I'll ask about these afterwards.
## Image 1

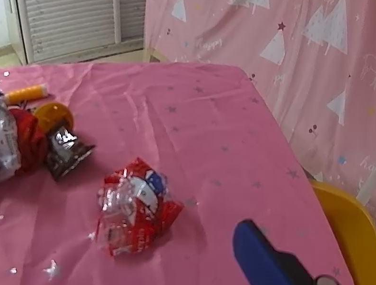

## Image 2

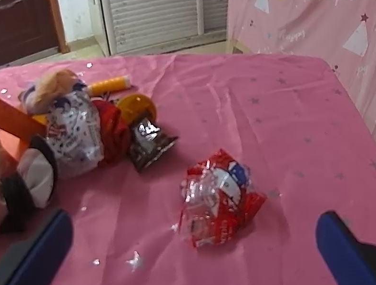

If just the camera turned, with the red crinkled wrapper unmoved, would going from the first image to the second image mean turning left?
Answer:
Yes.
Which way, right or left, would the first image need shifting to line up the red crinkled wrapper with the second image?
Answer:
Right.
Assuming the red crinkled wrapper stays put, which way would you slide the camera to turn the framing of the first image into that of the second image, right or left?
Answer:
Left.
